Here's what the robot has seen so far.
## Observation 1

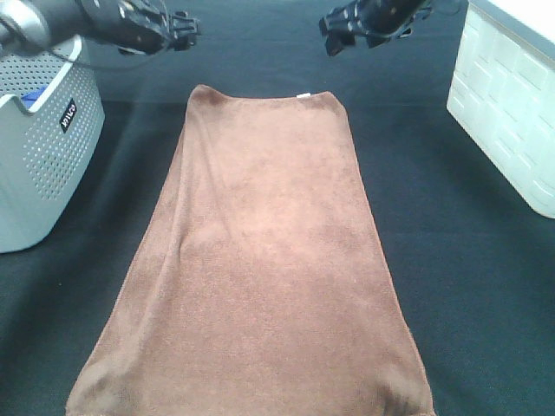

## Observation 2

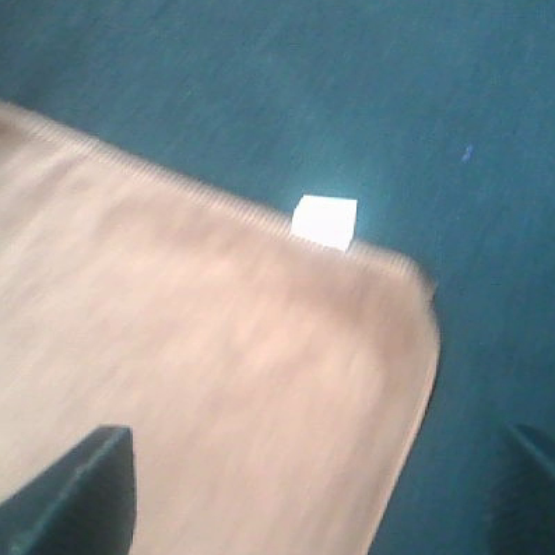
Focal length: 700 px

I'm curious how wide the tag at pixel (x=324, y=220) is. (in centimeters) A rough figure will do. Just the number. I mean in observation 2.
3
